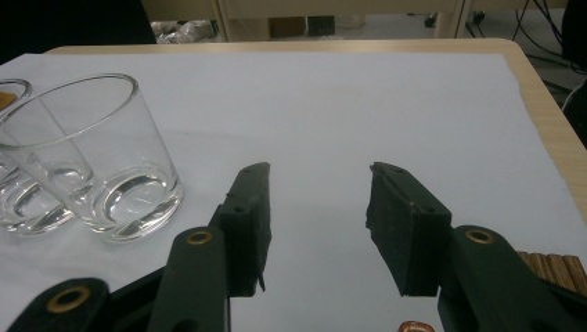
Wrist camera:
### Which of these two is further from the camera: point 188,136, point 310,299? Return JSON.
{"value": "point 188,136"}

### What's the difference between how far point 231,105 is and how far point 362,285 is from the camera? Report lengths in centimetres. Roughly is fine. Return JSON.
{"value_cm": 15}

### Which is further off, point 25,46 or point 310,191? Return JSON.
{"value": "point 25,46"}

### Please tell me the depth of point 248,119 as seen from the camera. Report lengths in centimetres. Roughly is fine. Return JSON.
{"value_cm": 28}

